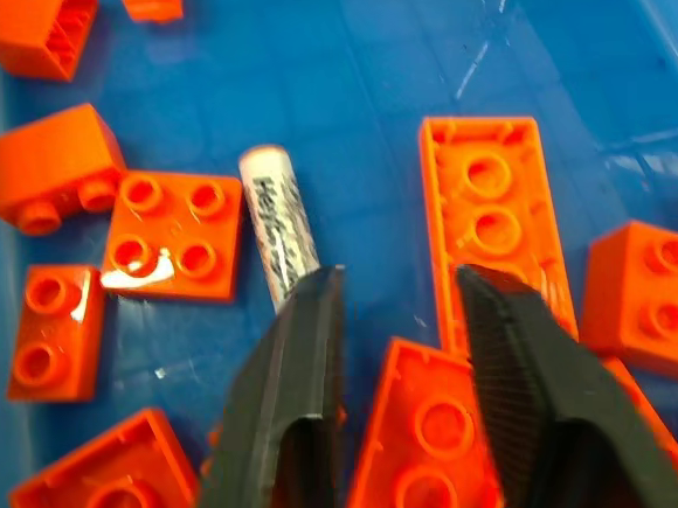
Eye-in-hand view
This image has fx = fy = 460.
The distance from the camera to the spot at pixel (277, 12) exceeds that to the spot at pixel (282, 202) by 3.8 centimetres.
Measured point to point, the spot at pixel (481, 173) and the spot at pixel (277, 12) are 9.3 centimetres apart.
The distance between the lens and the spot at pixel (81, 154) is 11.8 centimetres.
